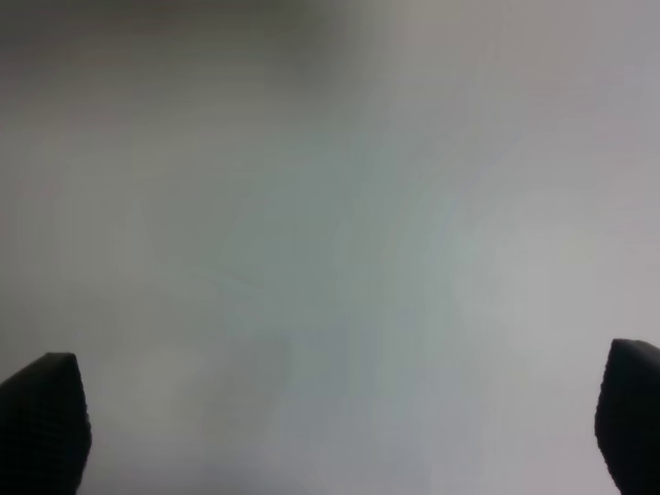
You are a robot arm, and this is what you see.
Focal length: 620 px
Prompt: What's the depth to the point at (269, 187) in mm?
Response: approx. 212 mm

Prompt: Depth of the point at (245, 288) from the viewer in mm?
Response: approx. 220 mm

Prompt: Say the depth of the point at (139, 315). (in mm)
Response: approx. 225 mm

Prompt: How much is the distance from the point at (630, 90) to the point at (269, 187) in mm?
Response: approx. 122 mm

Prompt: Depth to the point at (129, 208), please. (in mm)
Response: approx. 216 mm

